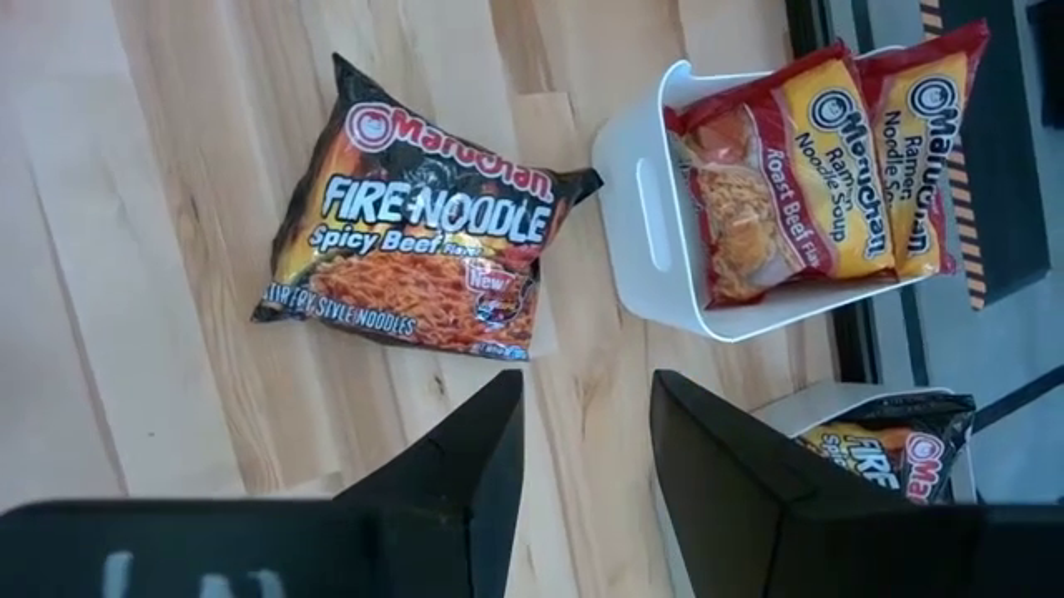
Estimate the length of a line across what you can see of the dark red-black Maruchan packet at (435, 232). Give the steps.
Real size ≈ 11.6 cm
Edges: (296, 187), (537, 265)
Apparent size = √((537 - 296)² + (265 - 187)²) = 253 px
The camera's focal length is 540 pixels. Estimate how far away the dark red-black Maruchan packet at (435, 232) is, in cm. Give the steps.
Depth = focal length · real size / apparent size = 540 · 11.6 / 253 = 24.8 cm
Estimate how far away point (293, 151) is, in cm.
26.3
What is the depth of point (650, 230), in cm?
28.0
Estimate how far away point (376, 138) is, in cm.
23.6
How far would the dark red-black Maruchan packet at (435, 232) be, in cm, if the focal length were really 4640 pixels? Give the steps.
Depth = focal length · real size / apparent size = 4640 · 11.6 / 253 = 212.7 cm
